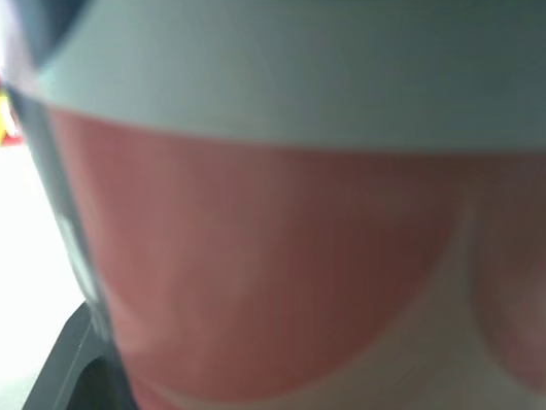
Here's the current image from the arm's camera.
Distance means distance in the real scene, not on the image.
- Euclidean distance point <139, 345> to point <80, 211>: 23mm
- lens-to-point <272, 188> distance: 50mm
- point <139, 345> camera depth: 61mm
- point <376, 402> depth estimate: 61mm
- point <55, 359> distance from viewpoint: 65mm
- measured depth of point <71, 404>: 60mm
